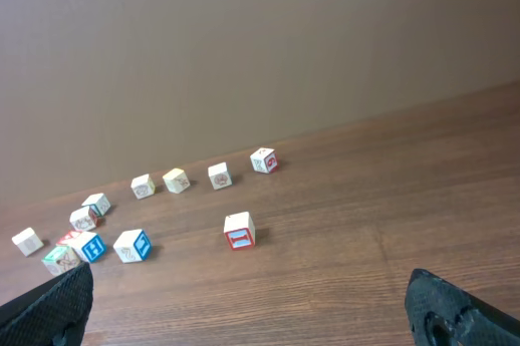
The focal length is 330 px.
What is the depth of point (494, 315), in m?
0.066
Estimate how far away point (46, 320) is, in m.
0.074
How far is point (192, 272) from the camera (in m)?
0.375
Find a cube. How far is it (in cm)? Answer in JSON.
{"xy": [134, 246], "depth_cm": 41.0}
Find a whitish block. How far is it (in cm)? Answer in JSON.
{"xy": [26, 240], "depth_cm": 51.9}
